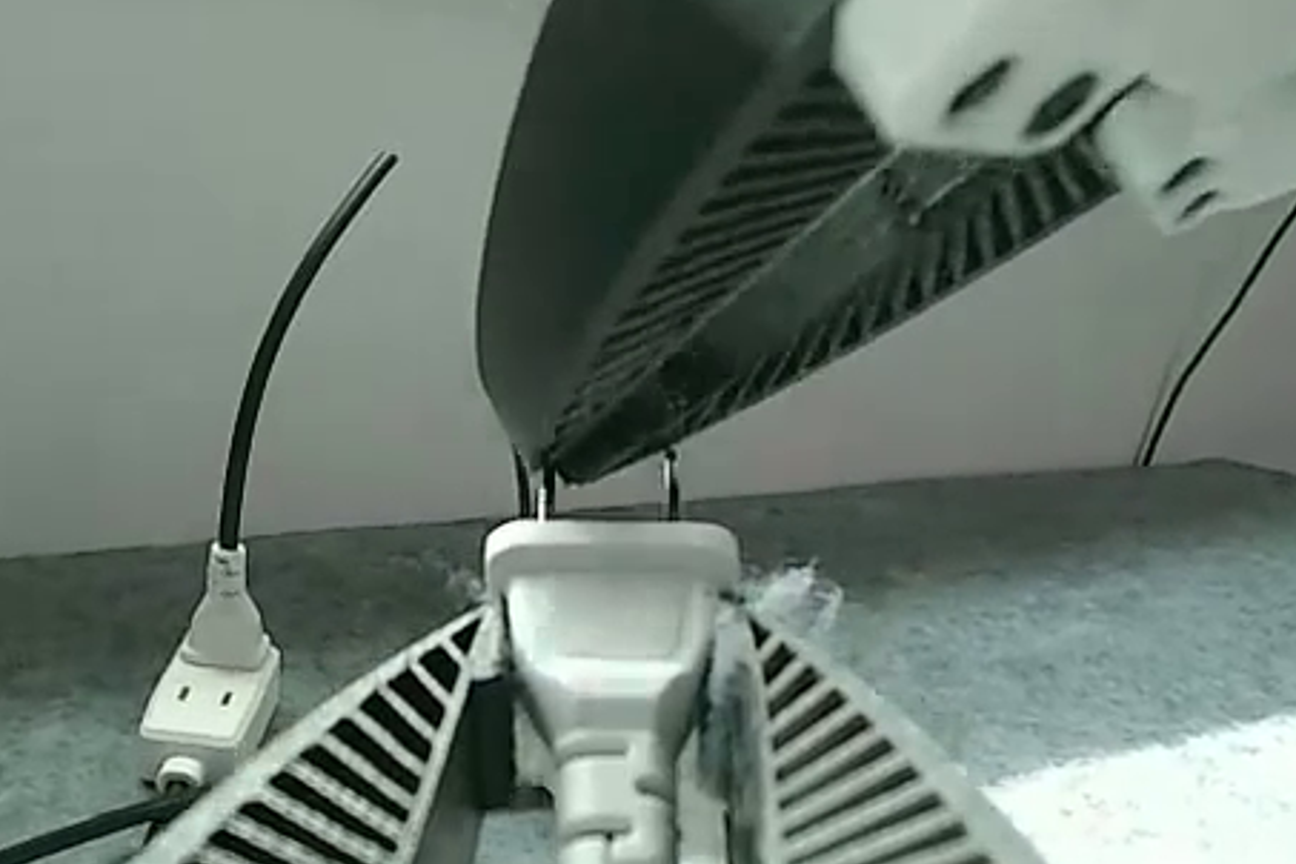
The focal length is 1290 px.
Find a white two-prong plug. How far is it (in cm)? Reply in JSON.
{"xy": [216, 693], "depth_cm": 35.7}
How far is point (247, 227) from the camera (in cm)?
44.3
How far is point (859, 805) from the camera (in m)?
0.096
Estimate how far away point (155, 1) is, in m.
0.398
